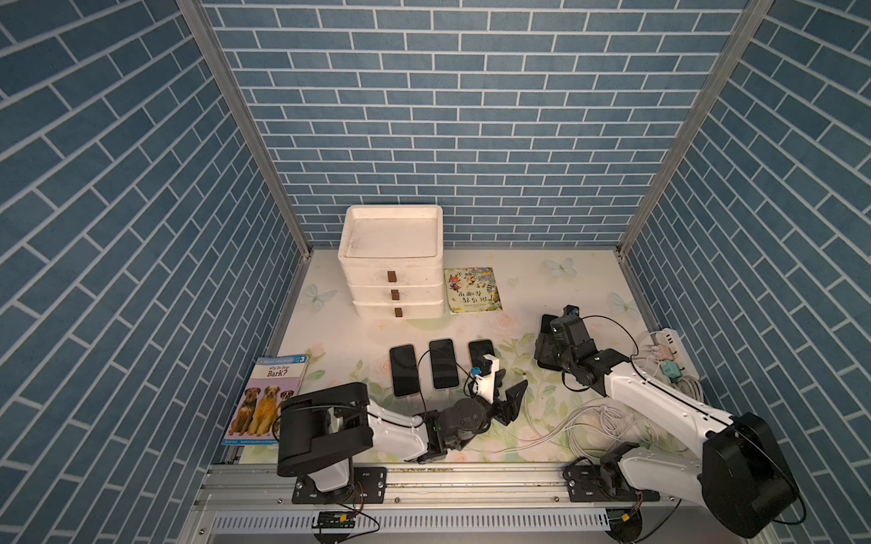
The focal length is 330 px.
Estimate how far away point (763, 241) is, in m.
0.71
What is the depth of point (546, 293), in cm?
111.7
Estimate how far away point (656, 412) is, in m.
0.51
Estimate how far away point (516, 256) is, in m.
1.22
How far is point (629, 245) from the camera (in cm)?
123.9
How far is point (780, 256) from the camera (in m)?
0.68
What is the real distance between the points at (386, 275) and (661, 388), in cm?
64.9
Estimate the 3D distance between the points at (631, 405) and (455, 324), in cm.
55.8
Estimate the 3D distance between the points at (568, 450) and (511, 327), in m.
0.35
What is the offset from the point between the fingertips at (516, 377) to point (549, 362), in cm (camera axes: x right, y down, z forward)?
8.6, -2.6, 3.4
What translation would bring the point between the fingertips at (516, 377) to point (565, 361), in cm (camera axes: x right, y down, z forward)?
9.6, -5.1, -5.3
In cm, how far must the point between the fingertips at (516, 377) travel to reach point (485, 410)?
12.3
